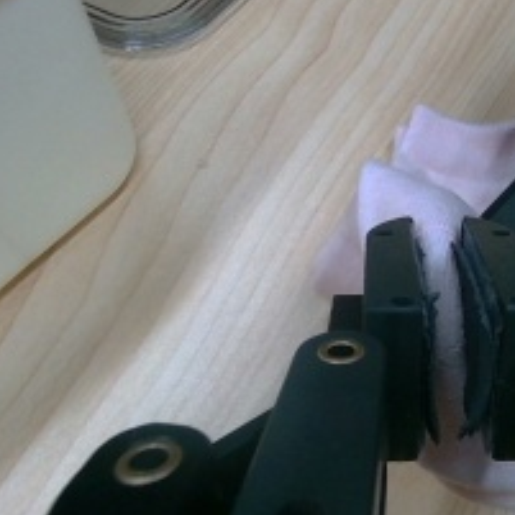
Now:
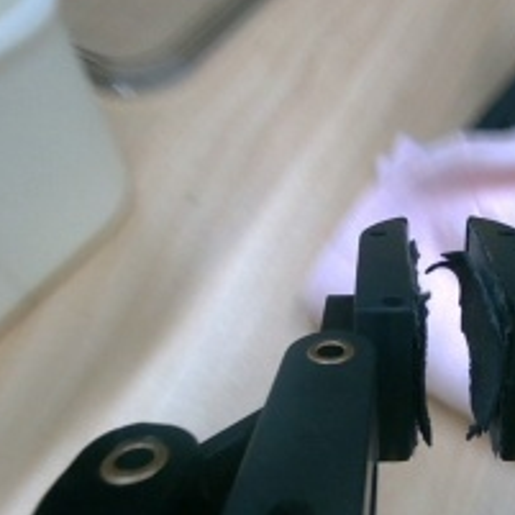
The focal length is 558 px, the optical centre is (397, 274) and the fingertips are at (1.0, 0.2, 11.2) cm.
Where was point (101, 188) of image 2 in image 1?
[105, 147]
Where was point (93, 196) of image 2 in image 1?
[96, 153]
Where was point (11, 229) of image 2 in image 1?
[7, 185]
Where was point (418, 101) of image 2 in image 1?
[444, 68]
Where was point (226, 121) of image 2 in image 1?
[239, 82]
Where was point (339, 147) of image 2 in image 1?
[358, 114]
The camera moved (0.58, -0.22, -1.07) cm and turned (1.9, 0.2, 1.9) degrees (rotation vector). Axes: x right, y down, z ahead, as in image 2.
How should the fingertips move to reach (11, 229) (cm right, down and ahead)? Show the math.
In image 1: (7, 185)
Lens distortion: small
With the camera's turn undone = (7, 185) rotated by (-1.9, -0.2, -1.9) degrees = (3, 217)
Shift in y = 217 − 229 = -12 px
Pixels from centre = 217 − 274 = -57 px
Depth = (focal length × move down − pixels from centre × move ahead) ÷ shift = (558 × (-0.22) − (-57) × (-1.07)) ÷ (-12) = (-122.76 − 60.99) ÷ (-12) = -183.75 ÷ (-12) = 15.3 cm
Right of the camera = (x − centre x) × depth ÷ focal length = (11 − 397) × 15.3 ÷ 558 = -10.6 cm
Down from the camera = (y − centre y) × depth ÷ focal length = (229 − 274) × 15.3 ÷ 558 = -1.2 cm
Offset = (right, down, depth) − fingertips = (-10.6, -1.2, 15.3) − (1.0, 0.2, 11.2) = (-11.6, -1.4, 4.1) cm
Between the fingers? no
